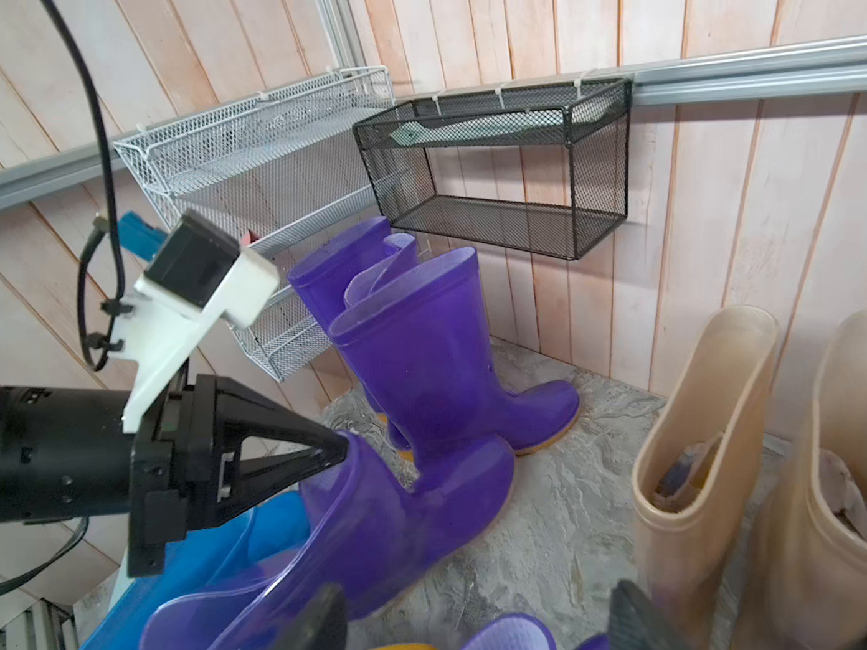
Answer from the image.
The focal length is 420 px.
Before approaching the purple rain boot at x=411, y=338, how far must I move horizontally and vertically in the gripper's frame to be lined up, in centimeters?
Left 7.2 cm and down 7.3 cm
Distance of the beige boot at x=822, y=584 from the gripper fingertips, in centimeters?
20.6 cm
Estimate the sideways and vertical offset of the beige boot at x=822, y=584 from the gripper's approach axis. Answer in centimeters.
Right 16.7 cm and down 9.2 cm
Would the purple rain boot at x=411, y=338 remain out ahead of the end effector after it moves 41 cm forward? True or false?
False
